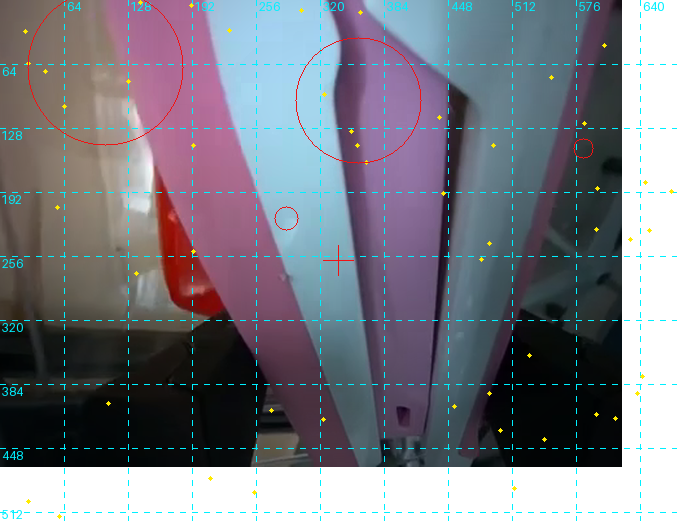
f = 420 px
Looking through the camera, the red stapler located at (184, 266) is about 19.2 cm away.
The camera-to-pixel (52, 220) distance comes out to 21.2 cm.
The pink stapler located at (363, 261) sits 5.8 cm from the camera.
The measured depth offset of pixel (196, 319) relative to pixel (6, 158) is 6.9 cm.
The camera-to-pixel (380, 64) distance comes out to 4.4 cm.
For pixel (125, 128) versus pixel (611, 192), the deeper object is pixel (611, 192).
